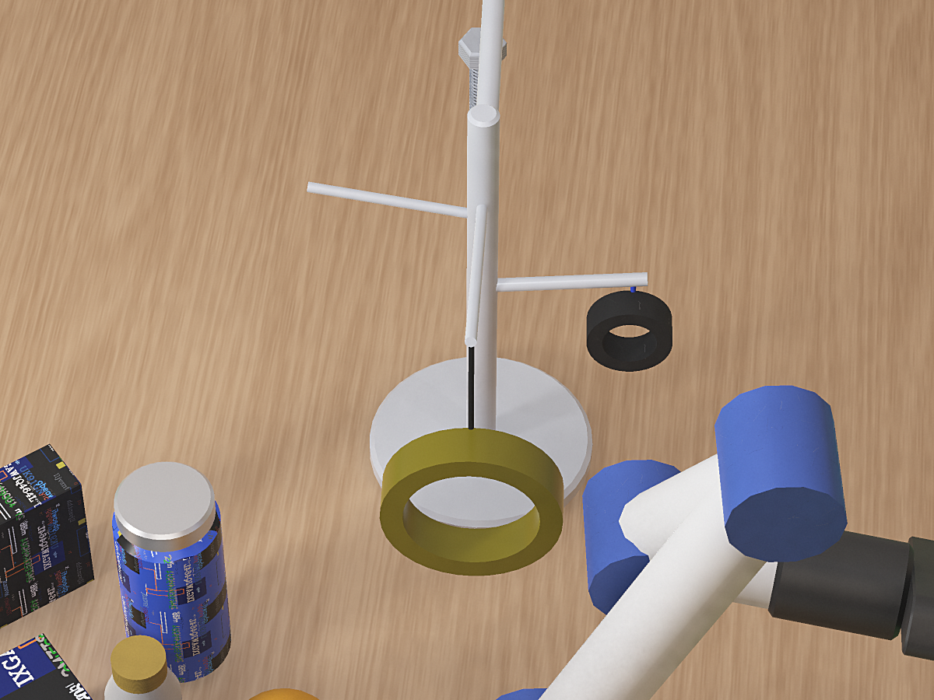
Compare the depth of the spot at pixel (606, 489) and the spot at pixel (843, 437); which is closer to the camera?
The spot at pixel (606, 489), by the look of it.
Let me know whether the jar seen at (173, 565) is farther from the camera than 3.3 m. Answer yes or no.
No.
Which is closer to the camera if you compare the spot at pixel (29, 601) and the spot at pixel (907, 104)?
The spot at pixel (29, 601) is closer to the camera.
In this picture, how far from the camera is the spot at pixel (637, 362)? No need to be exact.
The spot at pixel (637, 362) sits about 1.9 m away.
